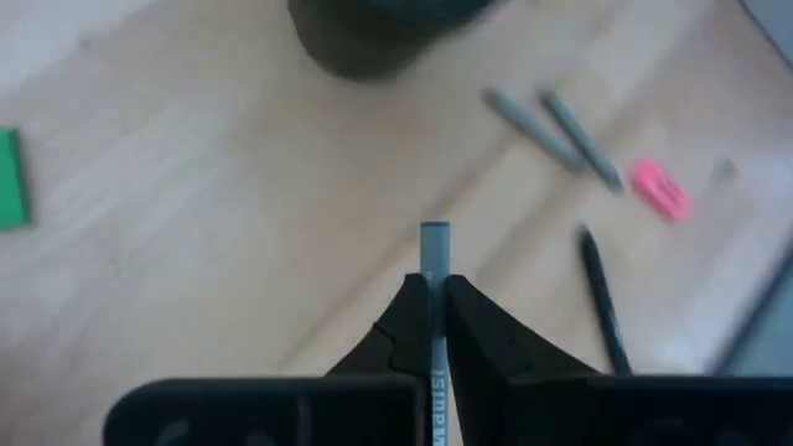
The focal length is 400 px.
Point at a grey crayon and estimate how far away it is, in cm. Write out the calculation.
Location: (502, 104)
Edge pixels: (486, 91), (582, 167)
Size in the image = √((582 − 486)² + (167 − 91)²) = 122 px
True size ≈ 8.7 cm
Depth = focal length × true size / size in the image = 400 × 8.7 / 122 = 28.5 cm
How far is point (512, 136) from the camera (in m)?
0.270
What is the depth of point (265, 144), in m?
0.225
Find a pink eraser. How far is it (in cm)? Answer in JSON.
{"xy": [657, 186], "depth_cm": 29.6}
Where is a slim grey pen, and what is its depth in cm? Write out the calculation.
Location: (552, 100)
Edge pixels: (543, 92), (621, 190)
Size in the image = √((621 − 543)² + (190 − 92)²) = 125 px
True size ≈ 9.1 cm
Depth = focal length × true size / size in the image = 400 × 9.1 / 125 = 29.1 cm
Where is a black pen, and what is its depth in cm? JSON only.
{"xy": [590, 255], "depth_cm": 27.2}
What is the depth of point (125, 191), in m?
0.204
